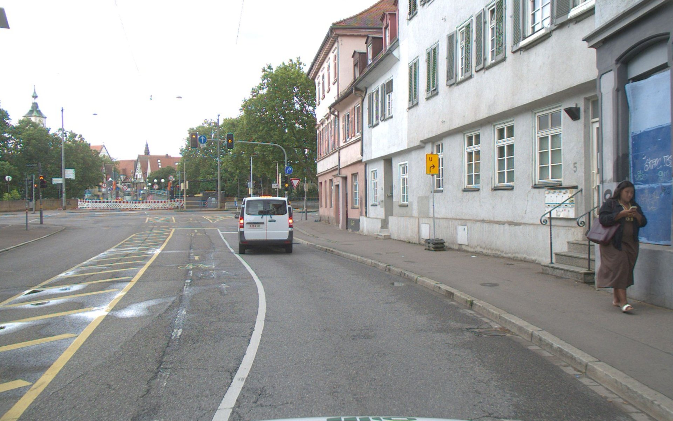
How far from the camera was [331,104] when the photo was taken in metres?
36.8

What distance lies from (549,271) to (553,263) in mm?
210

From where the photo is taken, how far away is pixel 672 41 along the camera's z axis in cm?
729

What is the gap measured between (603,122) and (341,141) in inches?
987

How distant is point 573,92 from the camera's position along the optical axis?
11.8m

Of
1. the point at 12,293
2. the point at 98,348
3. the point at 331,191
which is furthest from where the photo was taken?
the point at 331,191

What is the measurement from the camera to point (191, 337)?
22.7 ft

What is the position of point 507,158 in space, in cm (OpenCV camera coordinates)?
(435, -122, 1489)

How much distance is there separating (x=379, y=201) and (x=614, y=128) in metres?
18.2

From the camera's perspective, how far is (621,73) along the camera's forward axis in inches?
336

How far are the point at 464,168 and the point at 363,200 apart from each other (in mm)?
12348

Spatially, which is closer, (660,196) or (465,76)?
(660,196)

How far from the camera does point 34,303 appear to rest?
945cm

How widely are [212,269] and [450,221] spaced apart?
778cm

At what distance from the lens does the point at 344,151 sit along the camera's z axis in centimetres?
3314

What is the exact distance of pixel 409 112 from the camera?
21849 millimetres

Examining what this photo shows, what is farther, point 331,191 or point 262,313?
point 331,191

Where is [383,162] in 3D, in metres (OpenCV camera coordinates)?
(1.92, -1.93, 25.95)

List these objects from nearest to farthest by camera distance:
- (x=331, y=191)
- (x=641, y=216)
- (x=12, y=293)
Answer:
(x=641, y=216) → (x=12, y=293) → (x=331, y=191)

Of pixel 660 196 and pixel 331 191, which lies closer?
pixel 660 196

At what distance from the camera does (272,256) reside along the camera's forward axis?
18.3 m

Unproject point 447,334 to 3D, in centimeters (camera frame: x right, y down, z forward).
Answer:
(130, 150, 699)

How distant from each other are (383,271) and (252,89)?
185 ft
